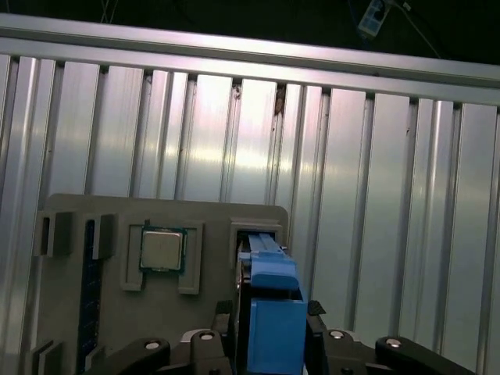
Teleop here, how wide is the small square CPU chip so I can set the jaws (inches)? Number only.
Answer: 1.3
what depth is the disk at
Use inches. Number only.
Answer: 4.4
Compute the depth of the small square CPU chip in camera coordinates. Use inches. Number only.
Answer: 9.9
